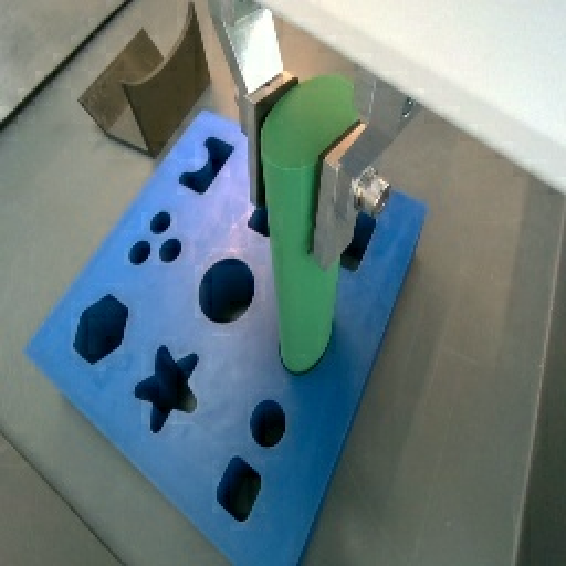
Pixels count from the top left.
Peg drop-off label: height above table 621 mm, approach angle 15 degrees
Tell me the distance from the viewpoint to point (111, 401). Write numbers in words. Two hundred thirty-six millimetres.
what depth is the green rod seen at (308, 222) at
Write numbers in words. One hundred thirty-seven millimetres.
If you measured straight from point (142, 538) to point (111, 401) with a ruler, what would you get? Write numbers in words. Seventy-eight millimetres.
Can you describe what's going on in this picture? A metal gripper holds a tall green peg at a hole in a blue board that has cutouts of various shapes, with a brownish block with a curved cutout lying nearby.
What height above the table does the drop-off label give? 621 mm
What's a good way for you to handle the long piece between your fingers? Keep a firm grip on it and hold it lined up with its hole so it doesn't tilt or jam.
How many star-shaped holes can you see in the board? Just one
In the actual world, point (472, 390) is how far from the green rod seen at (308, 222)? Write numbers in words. One hundred ninety-six millimetres.
